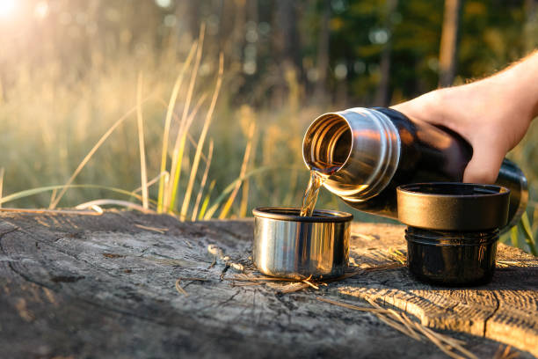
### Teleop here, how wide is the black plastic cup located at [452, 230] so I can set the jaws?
Close to 7.8 cm.

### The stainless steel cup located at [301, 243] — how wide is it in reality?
Something like 7.1 cm.

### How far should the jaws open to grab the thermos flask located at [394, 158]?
8.6 cm or so.

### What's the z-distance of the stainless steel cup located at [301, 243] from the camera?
About 54.3 cm from the camera.

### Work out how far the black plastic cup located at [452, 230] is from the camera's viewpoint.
I'd say 52.5 cm.

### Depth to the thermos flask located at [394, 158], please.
I'd say 58.5 cm.

